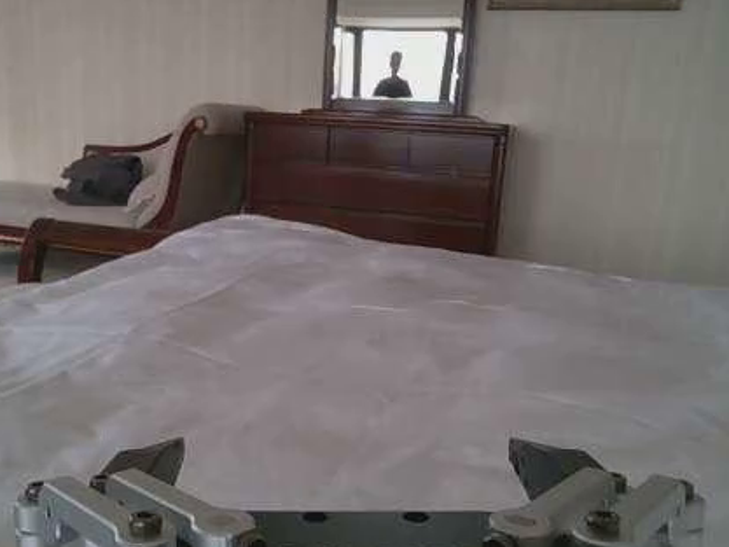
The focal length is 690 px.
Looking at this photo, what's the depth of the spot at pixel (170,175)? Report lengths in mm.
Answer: Roughly 2950 millimetres.
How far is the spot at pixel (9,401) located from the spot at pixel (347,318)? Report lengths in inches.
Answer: The distance is about 17.3 inches.
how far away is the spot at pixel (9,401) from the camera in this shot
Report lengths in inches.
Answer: 22.8 inches or so.
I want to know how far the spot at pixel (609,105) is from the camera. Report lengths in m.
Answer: I'd say 3.165 metres.
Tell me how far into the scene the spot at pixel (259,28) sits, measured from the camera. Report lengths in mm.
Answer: Its depth is about 3487 millimetres.
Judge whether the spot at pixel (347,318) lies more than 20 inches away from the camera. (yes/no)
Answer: Yes.
